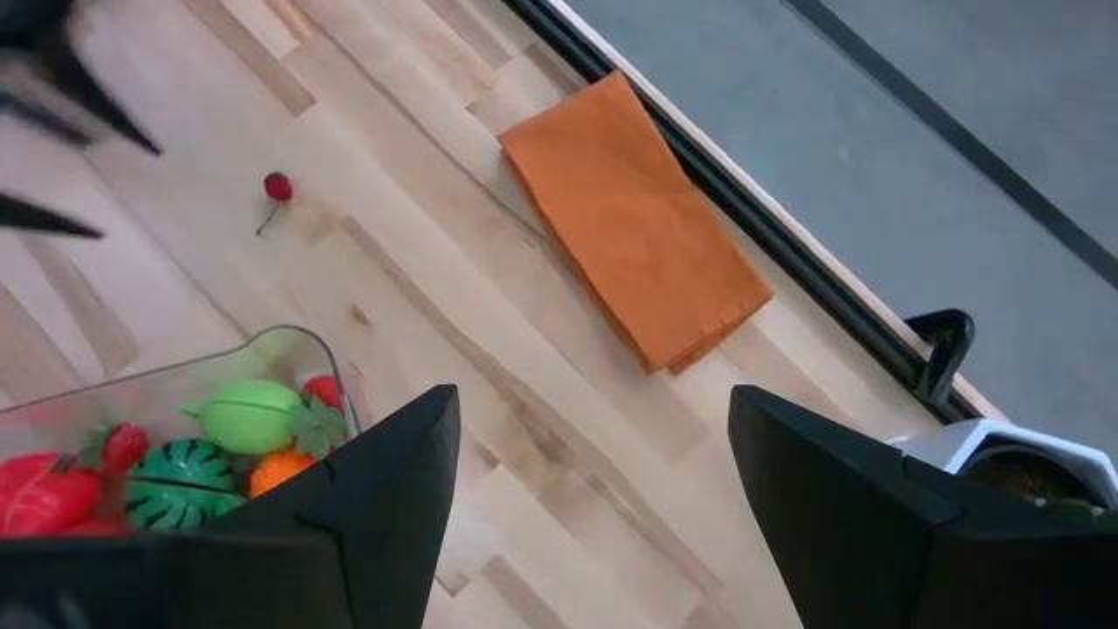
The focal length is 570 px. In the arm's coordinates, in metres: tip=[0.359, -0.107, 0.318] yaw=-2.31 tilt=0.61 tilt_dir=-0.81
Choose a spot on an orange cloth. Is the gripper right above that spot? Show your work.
Orange cloth: pixel (676, 287)
Spot straight below the gripper: (553, 445)
Gap right in the picture: about 0.098 m
Gap up in the picture: about 0.121 m
Picture right, in the arm's axes = (cos(yaw), sin(yaw)) = (cos(-2.31), sin(-2.31)) = (-0.674, -0.739)
Picture up, in the arm's axes = (-sin(yaw), cos(yaw)) = (0.739, -0.674)
Move = gap right * picture right + gap up * picture up = 0.098 * (-0.674, -0.739) + 0.121 * (0.739, -0.674) = (0.023, -0.154) m
Goal = tip + move = (0.359, -0.107) + (0.023, -0.154) = (0.382, -0.261) m
Distance to move = sqrt(0.023^2 + (-0.154)^2) = 0.156 m
Lined up (within 0.02 m)? 0.156 >= 0.02, so no
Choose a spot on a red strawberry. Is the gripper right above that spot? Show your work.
Red strawberry: pixel (48, 490)
Spot straight below the gripper: (553, 445)
Gap right in the picture: about -0.314 m
Gap up in the picture: about -0.029 m
Picture right, in the arm's axes = (cos(yaw), sin(yaw)) = (cos(-2.31), sin(-2.31)) = (-0.674, -0.739)
Picture up, in the arm's axes = (-sin(yaw), cos(yaw)) = (0.739, -0.674)
Move = gap right * picture right + gap up * picture up = -0.314 * (-0.674, -0.739) + (-0.029) * (0.739, -0.674) = (0.190, 0.252) m
Goal = tip + move = (0.359, -0.107) + (0.190, 0.252) = (0.549, 0.145) m
Distance to move = sqrt(0.190^2 + 0.252^2) = 0.316 m
Lined up (within 0.02 m)? 0.316 >= 0.02, so no
